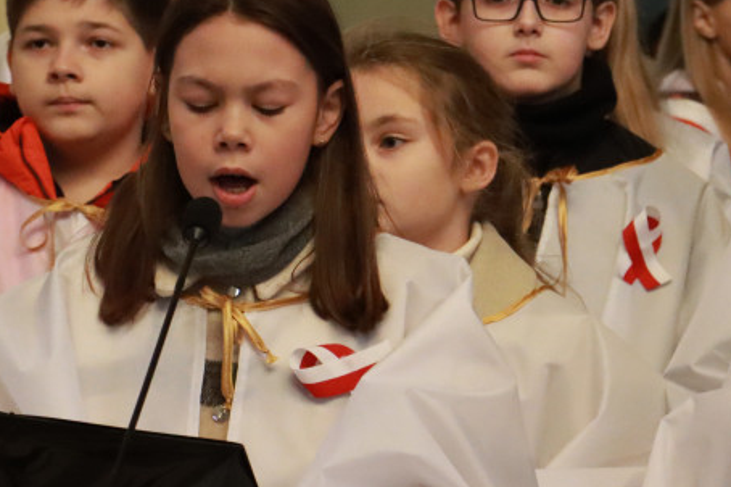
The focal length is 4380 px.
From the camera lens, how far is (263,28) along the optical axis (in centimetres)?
665

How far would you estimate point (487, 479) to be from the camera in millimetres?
6518

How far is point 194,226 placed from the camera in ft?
18.3

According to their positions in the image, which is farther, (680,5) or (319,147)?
(680,5)

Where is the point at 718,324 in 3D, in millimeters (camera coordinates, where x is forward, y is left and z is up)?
(9091, -734, -169)

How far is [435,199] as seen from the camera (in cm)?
816

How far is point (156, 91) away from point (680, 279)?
2.77 m

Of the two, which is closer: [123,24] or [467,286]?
[467,286]

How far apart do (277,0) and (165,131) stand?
0.30 meters

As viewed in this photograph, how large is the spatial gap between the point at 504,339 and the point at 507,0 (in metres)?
1.65

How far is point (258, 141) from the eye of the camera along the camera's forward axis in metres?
6.55

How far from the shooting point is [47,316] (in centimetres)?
673

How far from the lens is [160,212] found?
6790 millimetres

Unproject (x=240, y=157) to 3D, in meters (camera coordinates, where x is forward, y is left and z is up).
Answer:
(6.51, 0.19, 0.13)

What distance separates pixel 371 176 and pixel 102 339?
60 cm

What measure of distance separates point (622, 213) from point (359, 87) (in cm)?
150

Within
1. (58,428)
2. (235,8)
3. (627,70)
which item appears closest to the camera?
(58,428)

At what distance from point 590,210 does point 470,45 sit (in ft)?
1.46

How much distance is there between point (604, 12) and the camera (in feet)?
32.1

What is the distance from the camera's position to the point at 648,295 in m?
9.45

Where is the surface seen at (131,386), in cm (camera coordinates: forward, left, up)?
(666, 36, -22)

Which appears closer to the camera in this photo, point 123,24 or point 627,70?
point 123,24

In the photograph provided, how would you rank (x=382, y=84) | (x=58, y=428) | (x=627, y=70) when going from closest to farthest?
1. (x=58, y=428)
2. (x=382, y=84)
3. (x=627, y=70)
